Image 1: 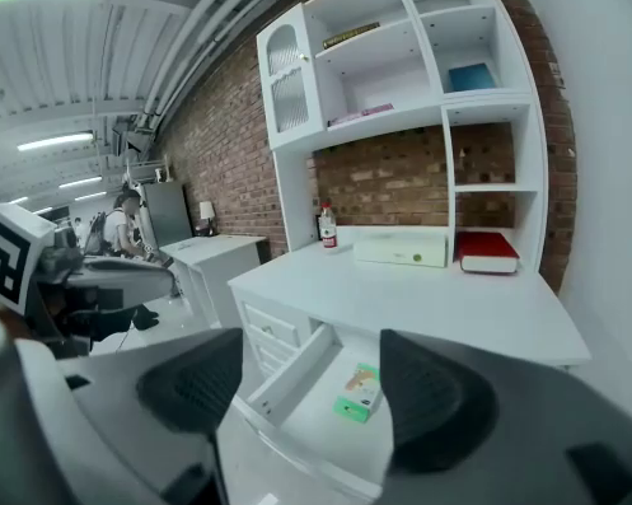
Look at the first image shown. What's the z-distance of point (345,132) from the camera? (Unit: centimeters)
About 68.7 cm.
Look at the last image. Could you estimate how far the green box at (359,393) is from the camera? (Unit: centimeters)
About 35.2 cm.
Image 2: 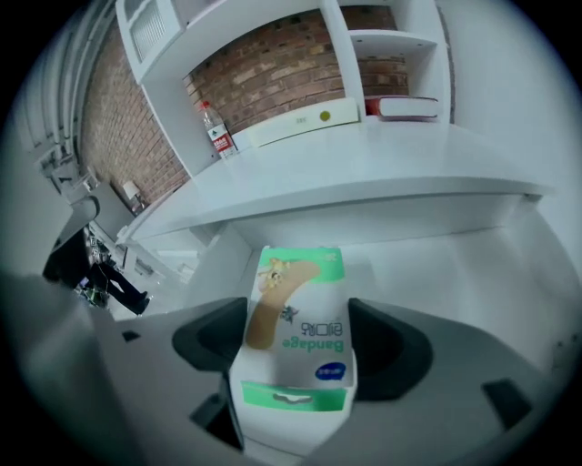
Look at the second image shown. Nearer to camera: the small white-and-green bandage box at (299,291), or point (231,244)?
The small white-and-green bandage box at (299,291).
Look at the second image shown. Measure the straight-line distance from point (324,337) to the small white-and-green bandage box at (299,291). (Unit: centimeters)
About 3.2 cm.
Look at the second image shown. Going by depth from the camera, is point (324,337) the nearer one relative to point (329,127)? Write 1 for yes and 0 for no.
1
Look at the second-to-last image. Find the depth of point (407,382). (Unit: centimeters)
About 7.0 cm.
